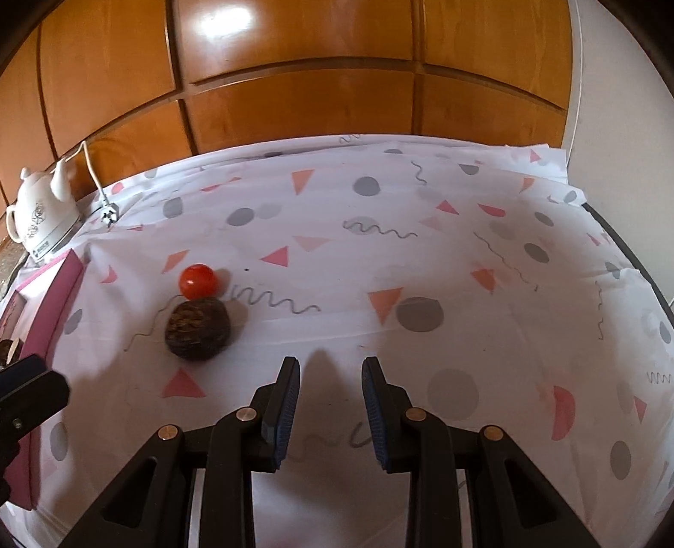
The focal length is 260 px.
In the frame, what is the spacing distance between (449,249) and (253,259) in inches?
6.44

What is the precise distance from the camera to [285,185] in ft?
0.912

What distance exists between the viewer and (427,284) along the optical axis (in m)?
0.180

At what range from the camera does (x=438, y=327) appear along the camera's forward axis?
0.497ft

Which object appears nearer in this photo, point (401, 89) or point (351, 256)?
point (351, 256)

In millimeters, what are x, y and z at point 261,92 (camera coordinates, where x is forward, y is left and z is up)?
(334, 116, 290)

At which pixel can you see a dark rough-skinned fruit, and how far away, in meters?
(198, 330), 0.130 meters

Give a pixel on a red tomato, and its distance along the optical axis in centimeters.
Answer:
[199,281], 16.8 centimeters

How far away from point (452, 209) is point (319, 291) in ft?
0.591

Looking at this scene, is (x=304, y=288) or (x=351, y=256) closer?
(x=304, y=288)

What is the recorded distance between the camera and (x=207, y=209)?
0.892 ft

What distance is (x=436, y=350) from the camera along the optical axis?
0.140 meters

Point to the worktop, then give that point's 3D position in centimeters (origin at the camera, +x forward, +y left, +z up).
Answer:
[422, 260], at (20.0, -6.7, 1.1)

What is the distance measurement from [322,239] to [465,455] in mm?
192

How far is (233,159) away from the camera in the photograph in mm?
379

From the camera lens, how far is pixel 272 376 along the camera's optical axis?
0.132m

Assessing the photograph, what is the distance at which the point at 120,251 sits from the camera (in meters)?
0.221

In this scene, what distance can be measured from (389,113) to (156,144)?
1.347 ft

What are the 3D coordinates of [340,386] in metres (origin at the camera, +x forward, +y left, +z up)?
(0.127, -0.002, -0.058)

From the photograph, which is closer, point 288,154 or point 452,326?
point 452,326
